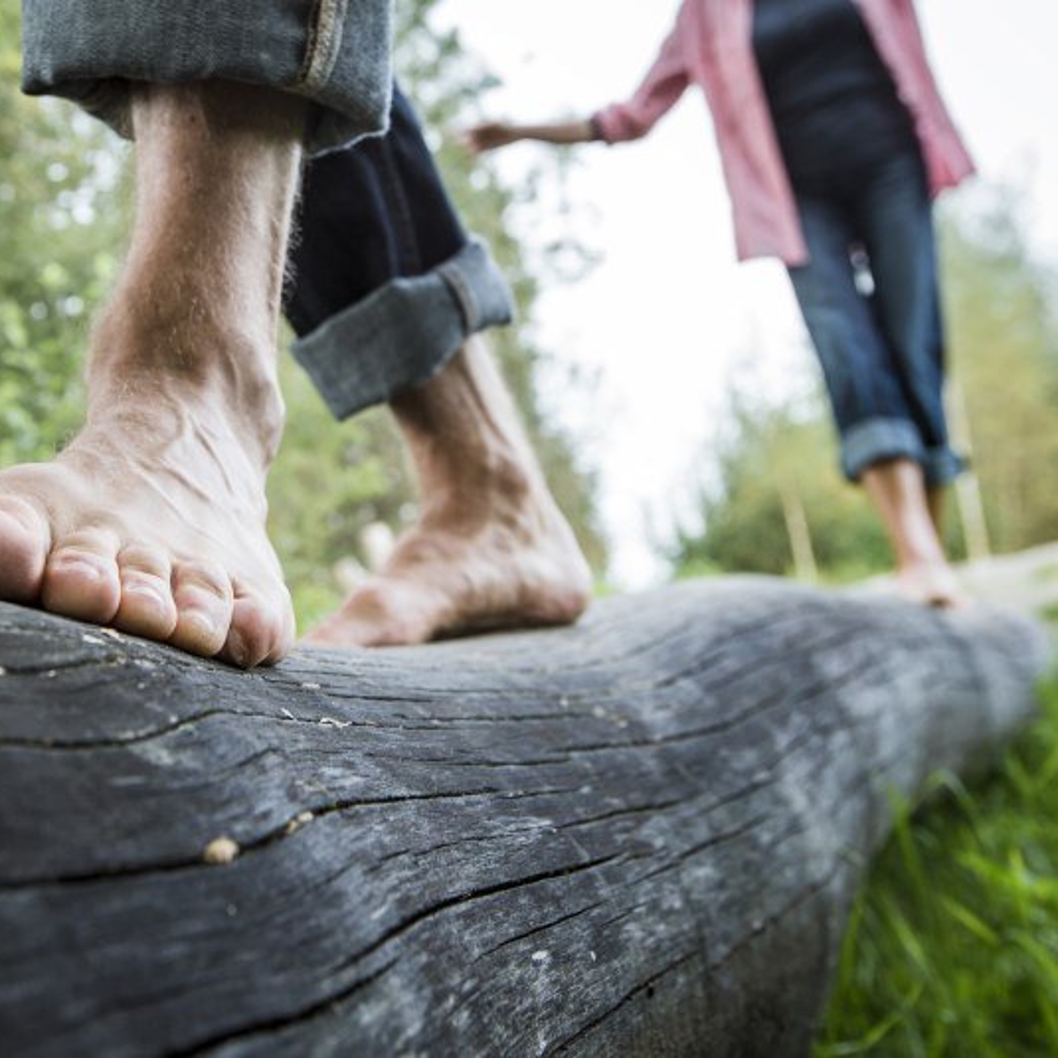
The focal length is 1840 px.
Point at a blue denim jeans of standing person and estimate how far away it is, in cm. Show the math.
Position in the image: (877, 317)
Edges: (861, 175), (928, 483)
Size in pixels = √((928 - 861)² + (483 - 175)²) = 315 px
Physical size ≈ 62.0 cm
Distance from the camera = focal length × physical size / size in pixels = 1840 × 62.0 / 315 = 362.2 cm
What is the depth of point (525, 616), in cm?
212.5
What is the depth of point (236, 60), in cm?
155.4
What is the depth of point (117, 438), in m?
1.557
